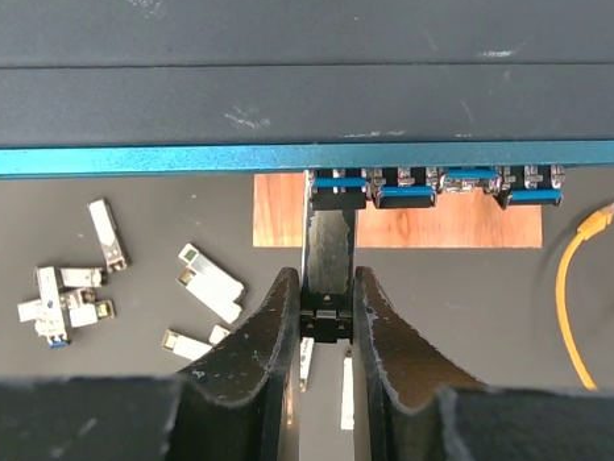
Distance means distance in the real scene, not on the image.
the point at [82, 42] ↔ the point at [427, 42] distance: 67 millimeters
the point at [142, 286] depth: 409 millimeters
the point at [19, 200] vs the point at [427, 42] nearer camera: The point at [427, 42]
camera depth of the point at [82, 42]: 101 millimeters
dist the point at [567, 107] to the point at [142, 286]: 363 millimeters
the point at [282, 36] distance from lens: 100 millimeters
